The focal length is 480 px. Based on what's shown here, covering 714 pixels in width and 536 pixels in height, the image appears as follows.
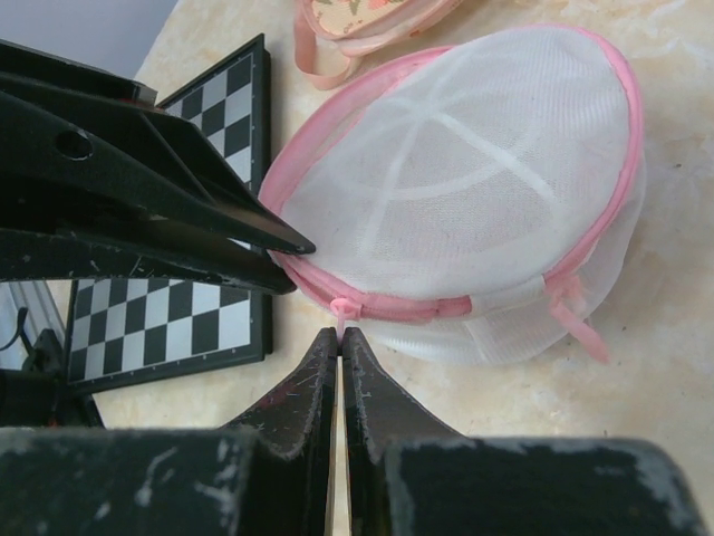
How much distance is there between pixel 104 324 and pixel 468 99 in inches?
18.08

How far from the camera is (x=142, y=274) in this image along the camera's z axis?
6.36 inches

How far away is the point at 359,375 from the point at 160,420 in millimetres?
408

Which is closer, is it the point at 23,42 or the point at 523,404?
the point at 523,404

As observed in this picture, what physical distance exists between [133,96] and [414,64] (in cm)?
11.8

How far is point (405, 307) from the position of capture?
0.155 metres

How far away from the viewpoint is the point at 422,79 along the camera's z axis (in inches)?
7.91

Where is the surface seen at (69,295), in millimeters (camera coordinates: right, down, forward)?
(-362, 34, 602)

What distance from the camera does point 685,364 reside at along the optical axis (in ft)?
0.757

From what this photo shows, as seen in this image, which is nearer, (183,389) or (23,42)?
(183,389)

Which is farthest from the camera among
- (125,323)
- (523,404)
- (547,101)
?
(125,323)

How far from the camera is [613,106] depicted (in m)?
0.171

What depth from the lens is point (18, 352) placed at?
0.643 meters

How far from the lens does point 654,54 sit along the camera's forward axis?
10.79 inches

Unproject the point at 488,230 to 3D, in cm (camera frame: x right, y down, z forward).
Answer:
(4.4, -1.2, 16.1)

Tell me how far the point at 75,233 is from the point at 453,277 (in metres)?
0.118

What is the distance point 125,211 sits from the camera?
15.9 cm

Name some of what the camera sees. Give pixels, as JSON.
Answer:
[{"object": "mesh laundry bag", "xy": [473, 191]}]
